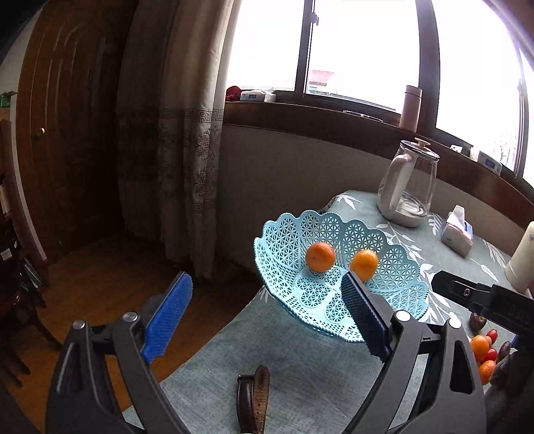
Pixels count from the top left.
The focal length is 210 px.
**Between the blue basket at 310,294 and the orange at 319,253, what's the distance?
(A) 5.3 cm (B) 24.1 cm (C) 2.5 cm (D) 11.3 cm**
A

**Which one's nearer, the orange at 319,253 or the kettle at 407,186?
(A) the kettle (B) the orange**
B

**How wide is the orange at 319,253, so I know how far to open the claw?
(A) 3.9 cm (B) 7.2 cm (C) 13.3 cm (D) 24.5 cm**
A

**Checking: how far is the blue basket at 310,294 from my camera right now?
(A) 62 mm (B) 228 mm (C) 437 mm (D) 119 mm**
B

